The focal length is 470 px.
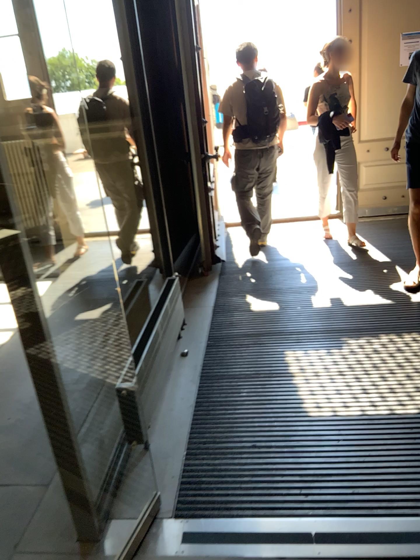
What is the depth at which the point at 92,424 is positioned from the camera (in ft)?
7.25

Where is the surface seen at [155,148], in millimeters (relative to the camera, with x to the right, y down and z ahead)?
(-370, -862, 3229)

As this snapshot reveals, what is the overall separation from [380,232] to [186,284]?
2.03 metres

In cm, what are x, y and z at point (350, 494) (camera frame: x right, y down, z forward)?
(52, 82, 174)

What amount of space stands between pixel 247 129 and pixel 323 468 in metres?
2.92

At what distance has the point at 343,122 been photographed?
13.4 ft

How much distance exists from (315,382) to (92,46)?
2969 mm

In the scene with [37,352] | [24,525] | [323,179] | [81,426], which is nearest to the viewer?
[37,352]

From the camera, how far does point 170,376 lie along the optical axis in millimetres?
2592

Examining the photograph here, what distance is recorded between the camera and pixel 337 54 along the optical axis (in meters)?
3.76

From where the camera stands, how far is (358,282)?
138 inches

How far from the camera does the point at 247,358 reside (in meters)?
2.70

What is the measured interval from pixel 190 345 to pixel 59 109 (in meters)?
2.18

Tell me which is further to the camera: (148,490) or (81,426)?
(81,426)

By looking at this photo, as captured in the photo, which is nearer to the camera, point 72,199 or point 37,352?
point 37,352

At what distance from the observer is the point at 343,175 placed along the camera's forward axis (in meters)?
4.15

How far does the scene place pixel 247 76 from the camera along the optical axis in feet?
12.9

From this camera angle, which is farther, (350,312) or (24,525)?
(350,312)

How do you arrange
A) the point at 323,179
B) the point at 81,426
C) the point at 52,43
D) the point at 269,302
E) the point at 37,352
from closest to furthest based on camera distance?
the point at 37,352 → the point at 81,426 → the point at 269,302 → the point at 52,43 → the point at 323,179

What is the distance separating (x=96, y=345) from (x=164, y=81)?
2.50 meters

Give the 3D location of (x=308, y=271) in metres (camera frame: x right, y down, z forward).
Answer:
(0.80, -0.02, 3.78)

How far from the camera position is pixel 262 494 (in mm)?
1778

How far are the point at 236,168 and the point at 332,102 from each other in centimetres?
98
